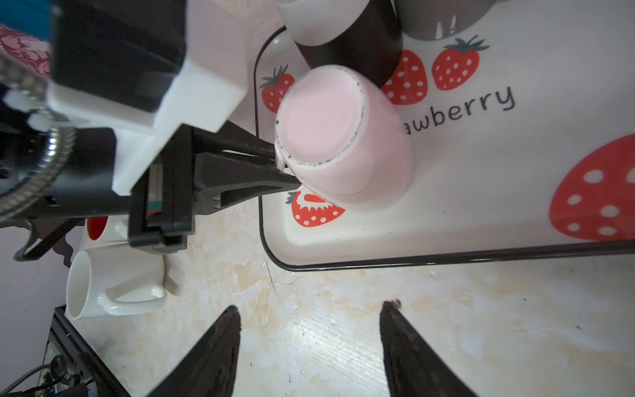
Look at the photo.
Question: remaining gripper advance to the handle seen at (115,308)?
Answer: It's 11.8 centimetres.

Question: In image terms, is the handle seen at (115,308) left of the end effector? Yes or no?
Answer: Yes.

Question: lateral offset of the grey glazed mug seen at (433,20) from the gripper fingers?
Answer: Looks like 10.2 centimetres right.

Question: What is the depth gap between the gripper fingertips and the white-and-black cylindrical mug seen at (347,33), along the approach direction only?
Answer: 12.7 centimetres in the pointing direction.

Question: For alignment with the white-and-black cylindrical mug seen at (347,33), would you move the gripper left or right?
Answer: It's right for the white-and-black cylindrical mug seen at (347,33).

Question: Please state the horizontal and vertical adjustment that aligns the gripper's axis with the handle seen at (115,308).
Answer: In the tool frame, pointing the fingers straight at the handle seen at (115,308) calls for a shift of 22.8 centimetres left and 15.2 centimetres down.

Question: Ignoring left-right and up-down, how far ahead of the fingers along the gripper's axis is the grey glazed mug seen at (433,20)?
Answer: Still 15.1 centimetres.

